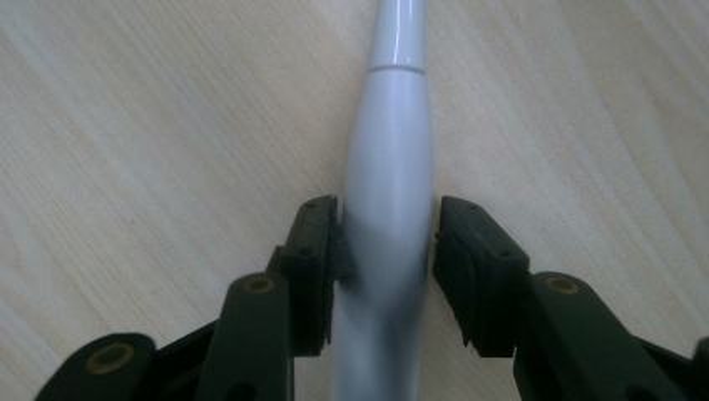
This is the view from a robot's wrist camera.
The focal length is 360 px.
Let me know the depth of the handle @ x=388, y=182.
A. 5 centimeters
B. 8 centimeters

B.

Which sits in front relative to the camera, the spot at x=392, y=20 or the spot at x=459, y=134?
A. the spot at x=459, y=134
B. the spot at x=392, y=20

B.

Which one is more distant from the lens: the spot at x=251, y=60 or the spot at x=492, y=301?
A. the spot at x=251, y=60
B. the spot at x=492, y=301

A.

